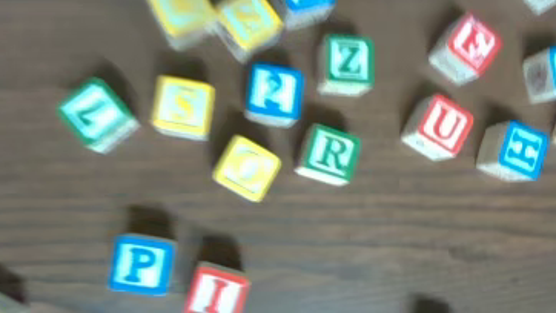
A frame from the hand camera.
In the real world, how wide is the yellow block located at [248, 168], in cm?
3.1 cm
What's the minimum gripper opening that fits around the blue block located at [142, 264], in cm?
3.2 cm
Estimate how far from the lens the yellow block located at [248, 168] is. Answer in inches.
11.6 in
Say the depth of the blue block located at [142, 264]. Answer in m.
0.281 m
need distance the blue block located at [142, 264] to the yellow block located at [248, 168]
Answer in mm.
81 mm
